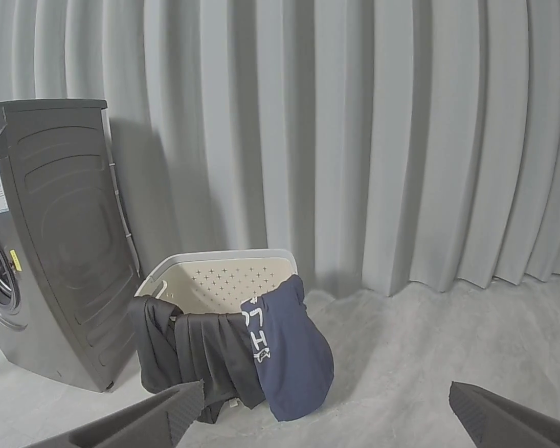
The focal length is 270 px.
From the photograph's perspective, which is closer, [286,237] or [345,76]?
[345,76]

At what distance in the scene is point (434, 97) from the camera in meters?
0.823

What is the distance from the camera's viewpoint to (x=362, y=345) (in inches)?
31.61

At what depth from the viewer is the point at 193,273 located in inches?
30.85

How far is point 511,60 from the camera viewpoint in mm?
674

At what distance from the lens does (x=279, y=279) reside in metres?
0.776

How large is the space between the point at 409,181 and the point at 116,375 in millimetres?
1203

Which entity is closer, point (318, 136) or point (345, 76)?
point (345, 76)

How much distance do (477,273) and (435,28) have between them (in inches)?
40.00

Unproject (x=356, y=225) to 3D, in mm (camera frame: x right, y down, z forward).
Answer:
(284, 2, 966)

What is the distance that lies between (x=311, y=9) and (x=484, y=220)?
3.384 feet

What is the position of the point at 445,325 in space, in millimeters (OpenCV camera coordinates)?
(610, 374, 828)

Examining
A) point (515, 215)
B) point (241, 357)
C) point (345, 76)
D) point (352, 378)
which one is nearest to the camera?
point (241, 357)

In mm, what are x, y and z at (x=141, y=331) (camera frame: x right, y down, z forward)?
(-295, 217, 507)

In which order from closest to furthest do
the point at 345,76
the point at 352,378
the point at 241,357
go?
1. the point at 241,357
2. the point at 352,378
3. the point at 345,76

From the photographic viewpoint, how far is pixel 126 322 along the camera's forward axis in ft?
2.746

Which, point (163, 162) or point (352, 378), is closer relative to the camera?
point (352, 378)

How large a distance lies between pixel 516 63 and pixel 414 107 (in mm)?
473

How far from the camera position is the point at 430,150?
887 mm

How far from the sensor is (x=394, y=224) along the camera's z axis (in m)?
0.924

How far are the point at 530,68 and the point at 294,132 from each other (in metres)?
0.975

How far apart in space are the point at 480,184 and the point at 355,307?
71.9 cm

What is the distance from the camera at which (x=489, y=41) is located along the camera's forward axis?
0.697 metres
